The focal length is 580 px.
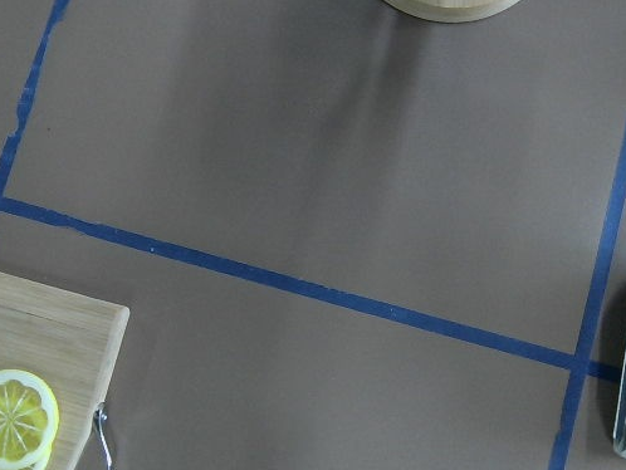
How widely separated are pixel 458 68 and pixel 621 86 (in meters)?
0.113

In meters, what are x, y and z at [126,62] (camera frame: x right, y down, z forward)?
(-0.128, -0.119, 0.391)

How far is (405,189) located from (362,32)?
11.3cm

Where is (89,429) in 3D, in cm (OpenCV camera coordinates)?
(-13.9, 12.1, 36.0)

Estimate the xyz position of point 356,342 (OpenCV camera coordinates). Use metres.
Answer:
(0.028, 0.070, 0.382)

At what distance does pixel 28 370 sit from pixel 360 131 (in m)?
0.263

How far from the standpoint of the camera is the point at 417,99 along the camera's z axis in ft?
1.303

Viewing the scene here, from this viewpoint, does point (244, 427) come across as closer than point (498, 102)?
Yes

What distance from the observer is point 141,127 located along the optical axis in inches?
15.27

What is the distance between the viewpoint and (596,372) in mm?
386

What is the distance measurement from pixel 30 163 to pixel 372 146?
9.08 inches

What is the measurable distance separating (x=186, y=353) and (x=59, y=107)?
0.615ft

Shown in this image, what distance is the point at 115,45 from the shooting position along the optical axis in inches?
15.44

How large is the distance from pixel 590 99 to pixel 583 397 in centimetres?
19.9

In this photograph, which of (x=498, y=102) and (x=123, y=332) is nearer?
(x=123, y=332)

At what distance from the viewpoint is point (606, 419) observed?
0.384m

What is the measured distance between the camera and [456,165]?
1.294ft

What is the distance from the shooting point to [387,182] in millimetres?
392

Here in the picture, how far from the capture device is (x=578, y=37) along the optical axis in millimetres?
406

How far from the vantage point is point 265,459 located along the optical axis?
0.373 meters
